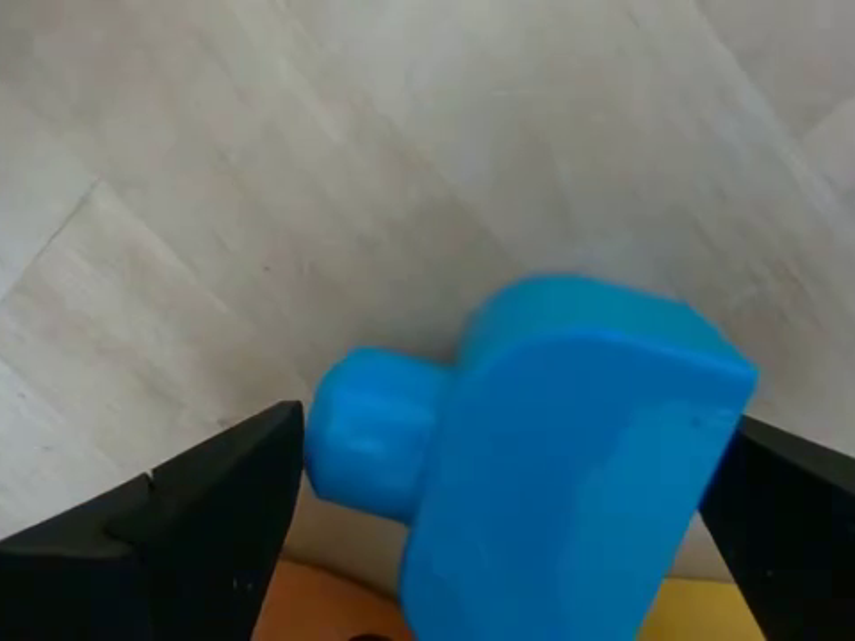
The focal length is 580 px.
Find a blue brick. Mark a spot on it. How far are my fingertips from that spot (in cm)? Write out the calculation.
Where the fingertips would meet: at (491, 422), depth ≈ 10.9 cm
Blue brick: at (549, 453), depth ≈ 7.6 cm
Forward = object depth − fingertip depth = 7.6 − 10.9 = -3.3 cm
Right of the fingertips ≈ 0.4 cm
Down from the fingertips ≈ -0.2 cm
Straight-line distance = √(forward² + right² + down²) = √((-3.3)² + 0.4² + (-0.2)²) = 3.3 cm
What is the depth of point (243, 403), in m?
0.116
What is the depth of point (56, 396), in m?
0.122
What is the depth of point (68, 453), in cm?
12.5
